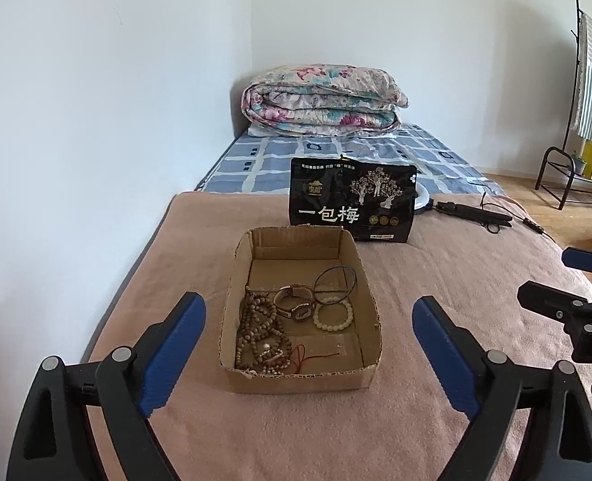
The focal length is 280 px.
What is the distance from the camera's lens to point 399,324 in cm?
37.0

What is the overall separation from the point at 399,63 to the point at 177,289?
169.0 cm

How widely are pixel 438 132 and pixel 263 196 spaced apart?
4.980ft

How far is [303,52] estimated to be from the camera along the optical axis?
1365 millimetres

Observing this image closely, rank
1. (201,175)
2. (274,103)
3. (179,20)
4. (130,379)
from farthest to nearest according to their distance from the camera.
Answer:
(274,103) → (201,175) → (179,20) → (130,379)

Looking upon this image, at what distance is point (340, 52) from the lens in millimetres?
1358

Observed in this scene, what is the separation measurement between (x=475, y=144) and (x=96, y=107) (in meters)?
2.119

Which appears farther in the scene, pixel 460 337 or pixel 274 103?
pixel 274 103

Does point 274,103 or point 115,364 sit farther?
point 274,103

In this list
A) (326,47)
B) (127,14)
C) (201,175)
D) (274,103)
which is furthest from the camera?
(326,47)

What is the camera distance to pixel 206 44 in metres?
0.712

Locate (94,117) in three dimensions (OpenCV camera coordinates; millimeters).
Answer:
(-312, -180, 318)

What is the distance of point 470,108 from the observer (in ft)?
4.878

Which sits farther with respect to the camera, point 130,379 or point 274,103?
point 274,103

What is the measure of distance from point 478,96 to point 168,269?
2.021m

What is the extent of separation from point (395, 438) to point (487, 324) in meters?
0.232

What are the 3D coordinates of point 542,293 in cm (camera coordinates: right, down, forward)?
(15.6, 3.8, 12.6)

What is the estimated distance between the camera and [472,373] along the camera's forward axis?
0.212ft

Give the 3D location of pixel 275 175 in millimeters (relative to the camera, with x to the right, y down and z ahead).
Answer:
(-62, -194, 828)

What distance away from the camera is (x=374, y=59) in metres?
1.368

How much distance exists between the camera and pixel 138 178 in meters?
0.484

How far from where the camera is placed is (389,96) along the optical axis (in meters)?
1.033

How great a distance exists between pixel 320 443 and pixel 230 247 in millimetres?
372
